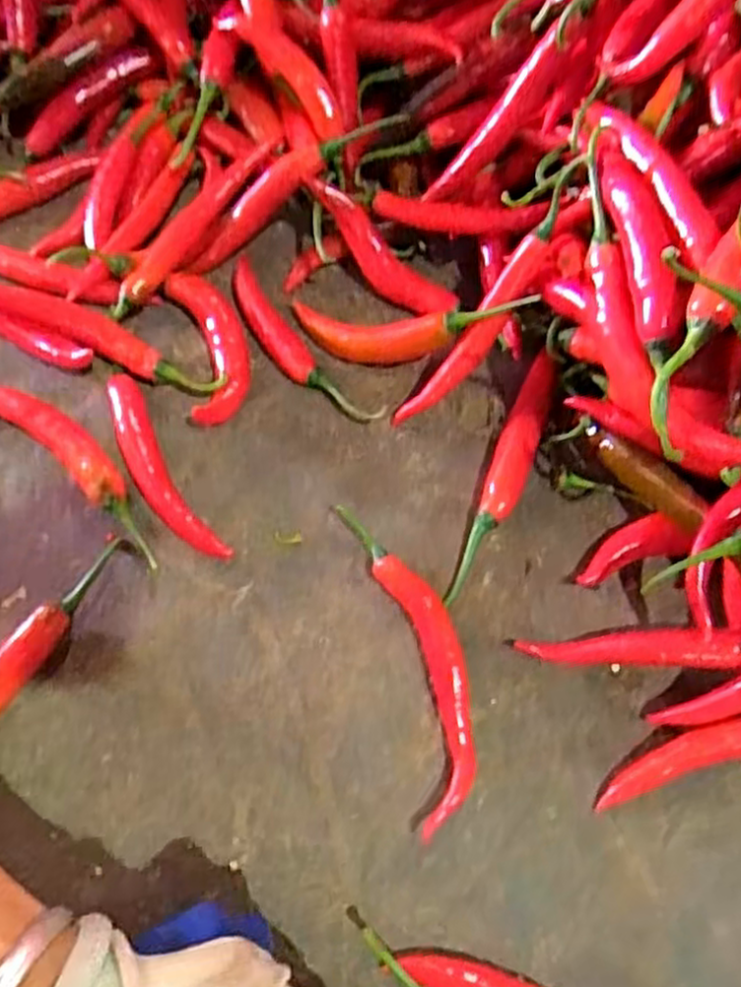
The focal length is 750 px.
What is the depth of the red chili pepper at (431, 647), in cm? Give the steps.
Edge pixels: (339, 504), (428, 839)
Real span ~ 17.1 cm
Span in the image = sqrt((428 - 339)**2 + (839 - 504)**2) = 347 px
Distance from the camera = focal length * real span / span in the image = 750 * 17.1 / 347 = 37.0 cm
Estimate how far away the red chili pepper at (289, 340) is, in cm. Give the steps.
Edge pixels: (233, 272), (373, 421)
Real span ~ 12.0 cm
Span in the image = sqrt((373 - 233)**2 + (421 - 272)**2) = 204 px
Distance from the camera = focal length * real span / span in the image = 750 * 12.0 / 204 = 44.1 cm
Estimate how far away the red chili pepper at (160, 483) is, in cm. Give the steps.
Edge pixels: (112, 374), (219, 559)
Real span ~ 11.7 cm
Span in the image = sqrt((219 - 112)**2 + (559 - 374)**2) = 214 px
Distance from the camera = focal length * real span / span in the image = 750 * 11.7 / 214 = 41.0 cm
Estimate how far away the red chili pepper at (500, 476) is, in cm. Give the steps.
Edge pixels: (543, 348), (447, 606)
Real span ~ 14.9 cm
Span in the image = sqrt((543 - 447)**2 + (606 - 348)**2) = 275 px
Distance from the camera = focal length * real span / span in the image = 750 * 14.9 / 275 = 40.6 cm
